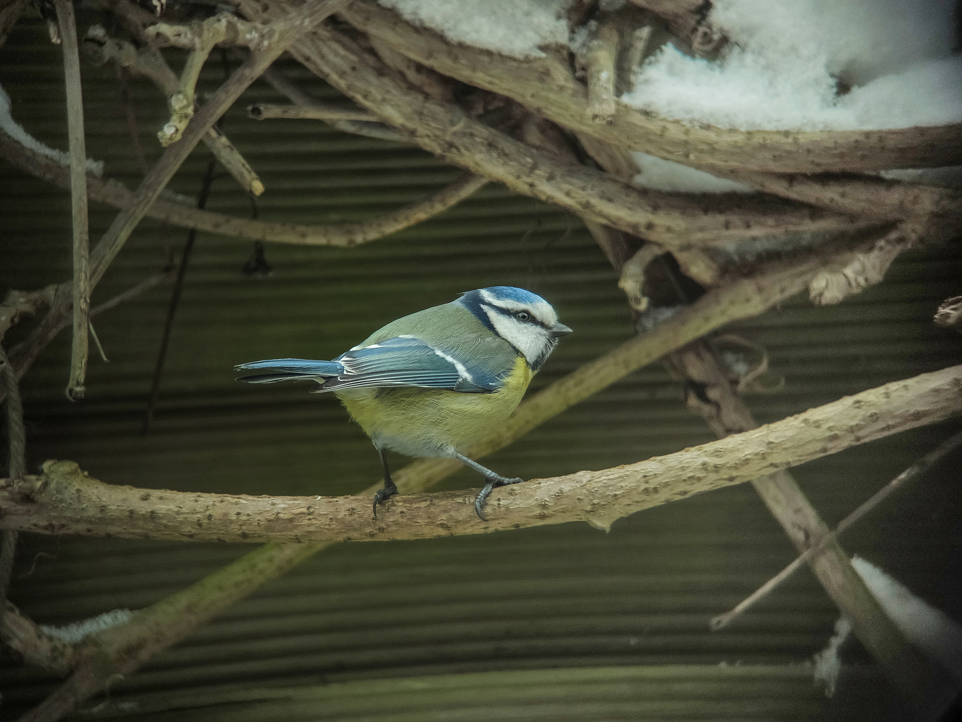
Operator: I'm curious how long the bird at [437, 376] is. Measure in mm. Answer in JSON.
Robot: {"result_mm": 112}
